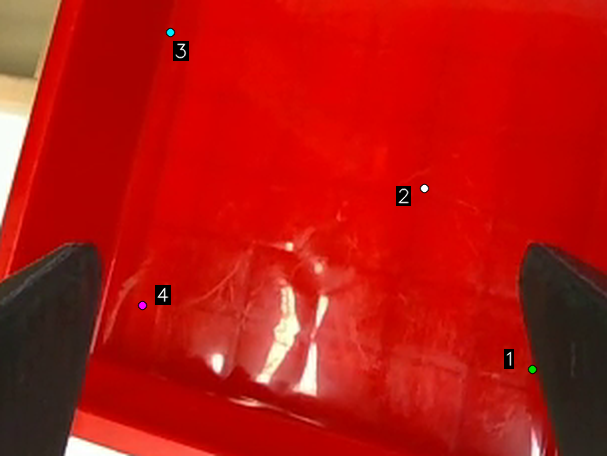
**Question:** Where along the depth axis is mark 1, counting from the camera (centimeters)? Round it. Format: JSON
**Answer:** {"answer_cm": 37}

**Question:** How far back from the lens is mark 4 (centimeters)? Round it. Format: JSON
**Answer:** {"answer_cm": 44}

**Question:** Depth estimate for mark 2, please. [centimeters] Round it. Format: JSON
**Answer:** {"answer_cm": 39}

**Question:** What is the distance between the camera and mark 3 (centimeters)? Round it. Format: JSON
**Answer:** {"answer_cm": 45}

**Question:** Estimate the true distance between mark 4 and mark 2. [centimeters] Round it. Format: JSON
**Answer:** {"answer_cm": 17}

